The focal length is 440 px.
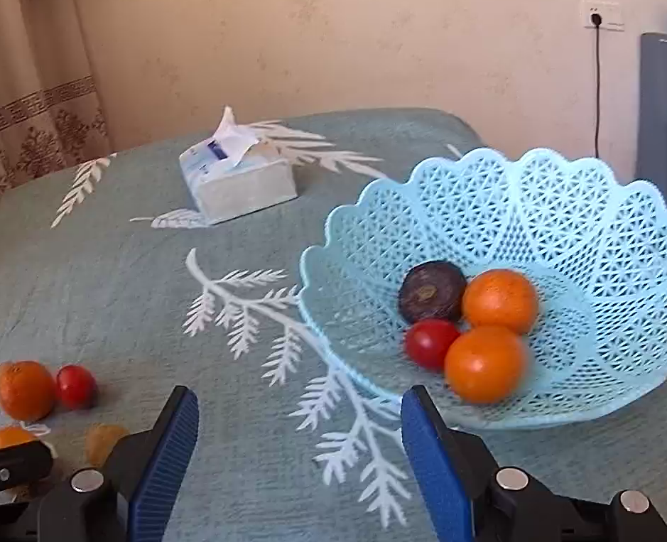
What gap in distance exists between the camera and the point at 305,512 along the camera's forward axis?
16.0 cm

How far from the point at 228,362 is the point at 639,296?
0.773 ft

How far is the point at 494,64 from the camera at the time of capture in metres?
1.10

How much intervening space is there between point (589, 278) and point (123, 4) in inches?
49.49

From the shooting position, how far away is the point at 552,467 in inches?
6.18

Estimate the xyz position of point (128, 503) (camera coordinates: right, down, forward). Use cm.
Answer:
(-3.7, 4.3, 6.6)

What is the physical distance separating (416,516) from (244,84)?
45.60 inches

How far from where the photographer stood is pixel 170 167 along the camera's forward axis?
1.698 feet

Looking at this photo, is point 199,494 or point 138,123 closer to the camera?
point 199,494

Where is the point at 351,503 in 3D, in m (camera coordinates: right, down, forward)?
(0.009, 0.095, 0.162)

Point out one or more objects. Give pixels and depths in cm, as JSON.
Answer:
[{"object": "light blue basket", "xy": [606, 247], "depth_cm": 23.2}, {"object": "tomato", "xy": [430, 343], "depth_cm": 20.6}, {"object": "dark fruit", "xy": [432, 290], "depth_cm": 23.3}]

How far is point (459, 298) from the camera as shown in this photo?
0.23m

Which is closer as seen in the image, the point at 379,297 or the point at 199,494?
the point at 199,494

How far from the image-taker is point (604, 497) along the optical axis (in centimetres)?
13.6

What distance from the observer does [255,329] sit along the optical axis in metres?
0.26

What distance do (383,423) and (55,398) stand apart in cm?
19.4

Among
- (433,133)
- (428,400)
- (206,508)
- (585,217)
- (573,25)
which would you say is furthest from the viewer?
(573,25)

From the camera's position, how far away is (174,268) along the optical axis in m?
0.33
